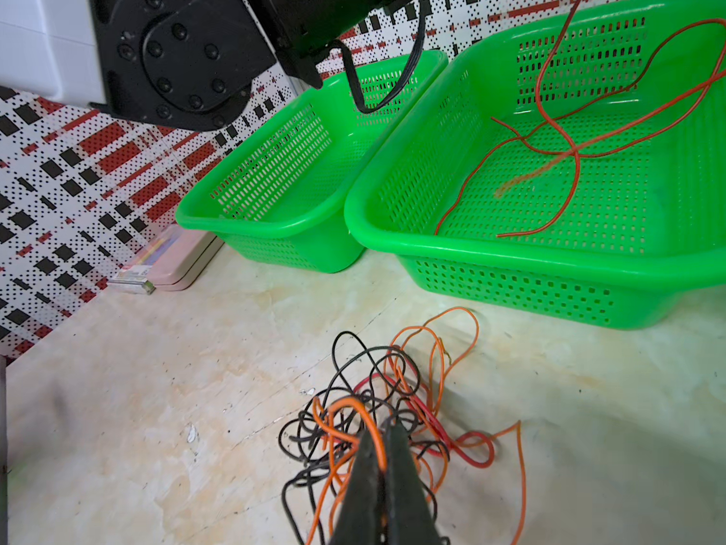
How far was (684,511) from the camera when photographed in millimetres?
151

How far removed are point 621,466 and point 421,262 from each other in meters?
0.17

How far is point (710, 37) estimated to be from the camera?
272mm

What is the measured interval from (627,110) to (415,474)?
45.8cm

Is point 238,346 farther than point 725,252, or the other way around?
point 238,346

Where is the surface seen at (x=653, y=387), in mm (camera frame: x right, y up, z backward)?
(178, -66, -187)

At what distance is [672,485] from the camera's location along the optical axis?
6.21 inches

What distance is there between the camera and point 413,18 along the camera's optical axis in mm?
540

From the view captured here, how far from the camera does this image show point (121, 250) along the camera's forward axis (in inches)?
25.27

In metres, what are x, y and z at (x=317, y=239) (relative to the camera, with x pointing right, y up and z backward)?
(-0.043, 0.030, -0.314)

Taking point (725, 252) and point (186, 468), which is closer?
point (725, 252)

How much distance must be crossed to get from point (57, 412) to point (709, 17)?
2.554 feet

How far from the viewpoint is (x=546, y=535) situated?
16.6cm

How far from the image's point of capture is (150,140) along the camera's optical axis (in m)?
0.63

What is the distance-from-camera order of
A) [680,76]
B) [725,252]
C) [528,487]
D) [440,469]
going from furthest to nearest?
[680,76] → [440,469] → [528,487] → [725,252]

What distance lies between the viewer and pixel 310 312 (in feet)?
1.14

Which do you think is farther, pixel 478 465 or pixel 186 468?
pixel 186 468

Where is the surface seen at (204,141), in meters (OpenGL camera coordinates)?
(-0.327, 0.256, -0.694)

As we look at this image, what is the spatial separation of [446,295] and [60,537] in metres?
0.38

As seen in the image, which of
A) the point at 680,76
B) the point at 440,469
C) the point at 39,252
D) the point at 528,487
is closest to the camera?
the point at 528,487

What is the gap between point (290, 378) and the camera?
0.30 meters

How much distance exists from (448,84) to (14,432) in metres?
0.64

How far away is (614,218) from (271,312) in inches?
13.73
